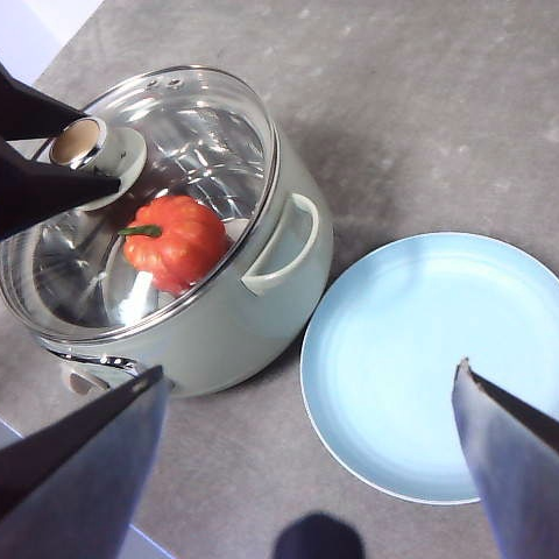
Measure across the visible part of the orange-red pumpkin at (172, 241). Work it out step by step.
Real size ≈ 6.7 cm
Edge pixels: (147, 270), (205, 206)
Size in pixels = sqrt((205 - 147)^2 + (270 - 206)^2) = 86 px
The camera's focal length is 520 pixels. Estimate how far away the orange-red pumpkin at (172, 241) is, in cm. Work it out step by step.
Depth = focal length * real size / size in pixels = 520 * 6.7 / 86 = 40.5 cm
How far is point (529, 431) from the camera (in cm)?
9.6
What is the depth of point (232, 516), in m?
0.391
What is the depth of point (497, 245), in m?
0.388
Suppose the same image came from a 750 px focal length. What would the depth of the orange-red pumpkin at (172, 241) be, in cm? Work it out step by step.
Depth = focal length * real size / size in pixels = 750 * 6.7 / 86 = 58.4 cm
